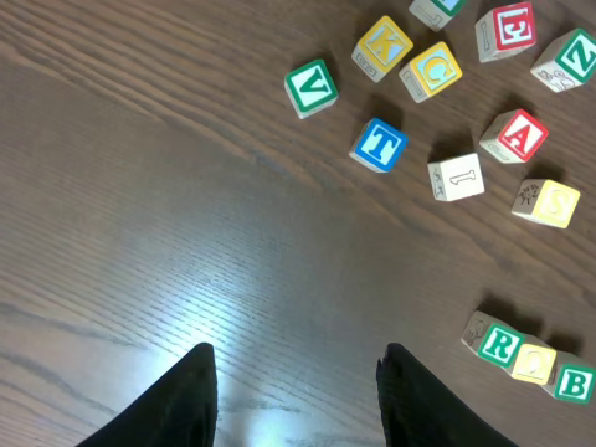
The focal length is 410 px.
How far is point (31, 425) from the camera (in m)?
0.348
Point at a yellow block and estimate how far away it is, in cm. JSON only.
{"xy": [384, 42], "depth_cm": 28.6}
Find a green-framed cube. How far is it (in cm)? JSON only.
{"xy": [309, 86], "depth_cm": 28.9}
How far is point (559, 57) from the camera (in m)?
0.290
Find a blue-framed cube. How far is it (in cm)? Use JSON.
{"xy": [381, 143], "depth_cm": 29.4}
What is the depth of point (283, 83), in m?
0.317
